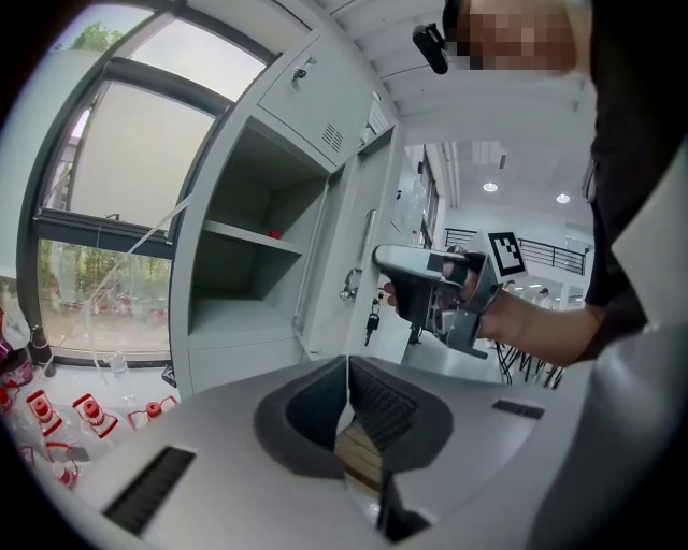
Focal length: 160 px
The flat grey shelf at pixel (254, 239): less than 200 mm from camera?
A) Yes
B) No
B
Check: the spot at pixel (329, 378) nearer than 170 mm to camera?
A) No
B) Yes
B
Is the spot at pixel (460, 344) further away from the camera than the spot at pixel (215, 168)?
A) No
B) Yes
A
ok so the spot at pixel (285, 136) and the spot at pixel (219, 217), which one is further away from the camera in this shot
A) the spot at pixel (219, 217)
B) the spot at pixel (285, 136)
A
